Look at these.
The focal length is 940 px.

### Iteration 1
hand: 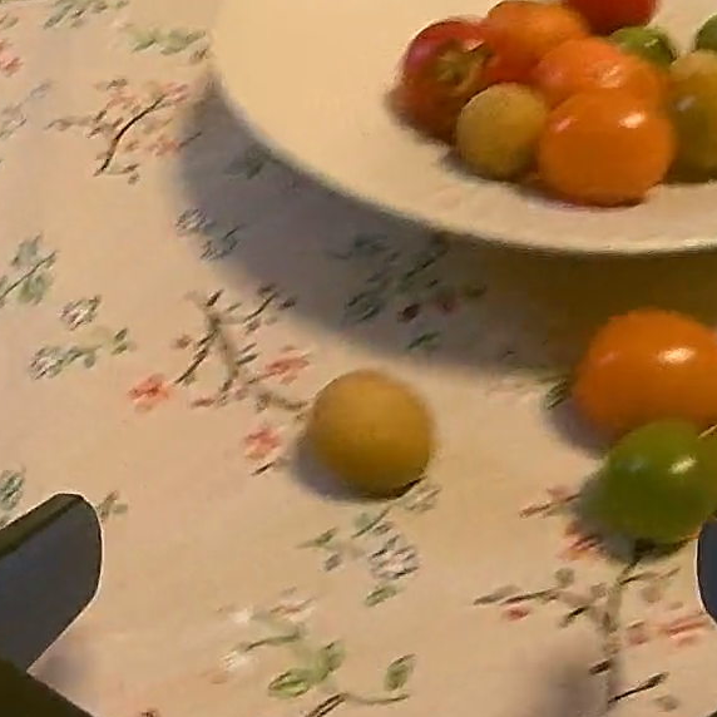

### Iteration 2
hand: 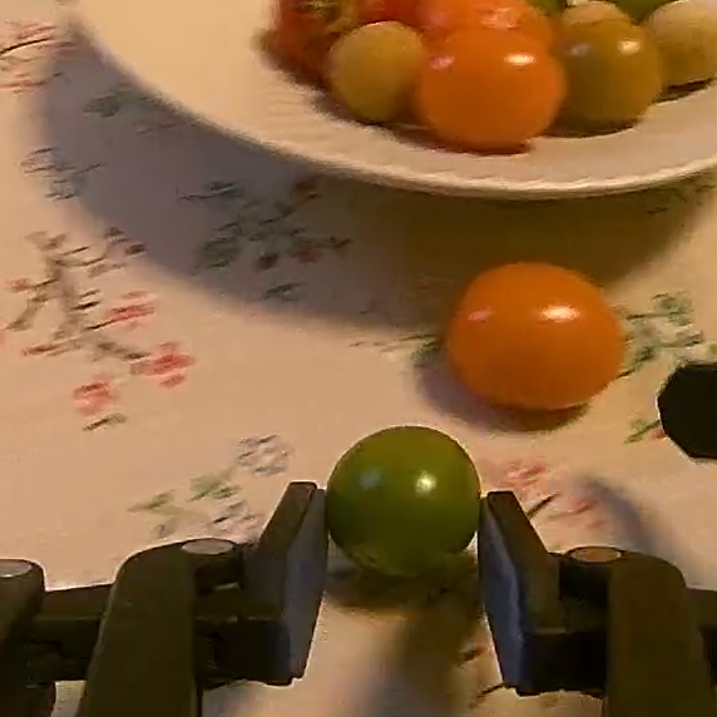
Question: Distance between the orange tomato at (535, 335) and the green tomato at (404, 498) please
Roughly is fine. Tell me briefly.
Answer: Straight line: 6 cm.

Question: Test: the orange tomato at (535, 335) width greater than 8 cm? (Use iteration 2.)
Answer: no

